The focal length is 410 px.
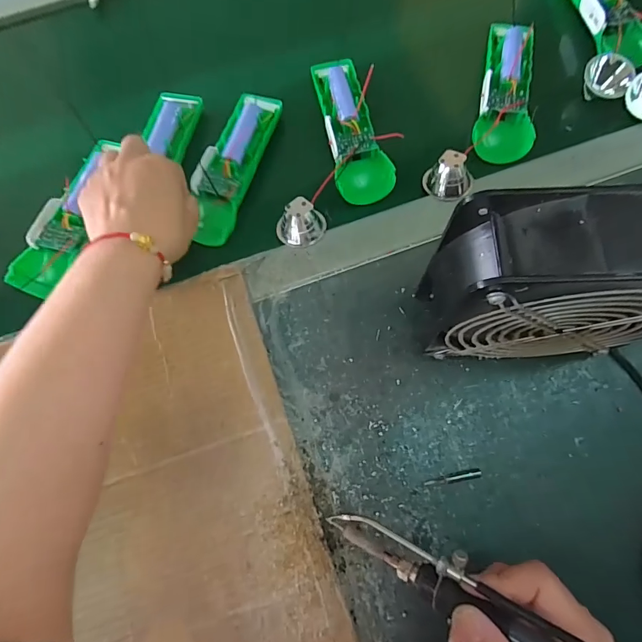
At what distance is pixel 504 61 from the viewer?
14.43 inches

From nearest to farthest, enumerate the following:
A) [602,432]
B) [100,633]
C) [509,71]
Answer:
[100,633], [602,432], [509,71]

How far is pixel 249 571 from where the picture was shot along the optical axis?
0.28 m

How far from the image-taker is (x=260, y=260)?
357 millimetres

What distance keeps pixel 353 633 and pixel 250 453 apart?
0.13 metres

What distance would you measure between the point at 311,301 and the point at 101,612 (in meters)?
0.26

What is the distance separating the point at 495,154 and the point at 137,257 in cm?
30.7

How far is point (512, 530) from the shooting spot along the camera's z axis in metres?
0.29

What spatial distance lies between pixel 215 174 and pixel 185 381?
7.15 inches

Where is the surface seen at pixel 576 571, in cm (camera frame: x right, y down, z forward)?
(17.2, 16.9, 27.9)

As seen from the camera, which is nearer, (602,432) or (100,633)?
(100,633)

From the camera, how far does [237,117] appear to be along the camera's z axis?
1.230 feet

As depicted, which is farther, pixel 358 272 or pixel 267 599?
pixel 358 272

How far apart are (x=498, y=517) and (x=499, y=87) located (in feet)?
1.16

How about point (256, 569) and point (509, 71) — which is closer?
point (256, 569)

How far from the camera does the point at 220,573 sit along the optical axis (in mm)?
282

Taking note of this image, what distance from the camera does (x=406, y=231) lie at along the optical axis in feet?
1.17

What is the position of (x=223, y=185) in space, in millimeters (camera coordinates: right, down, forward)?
(-86, -118, 362)

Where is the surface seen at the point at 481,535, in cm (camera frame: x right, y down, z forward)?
(11.2, 15.0, 29.0)

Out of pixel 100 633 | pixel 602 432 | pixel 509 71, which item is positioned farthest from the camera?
pixel 509 71

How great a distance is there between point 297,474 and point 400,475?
0.248 feet

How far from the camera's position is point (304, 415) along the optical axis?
318 mm

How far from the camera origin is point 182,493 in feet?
0.98
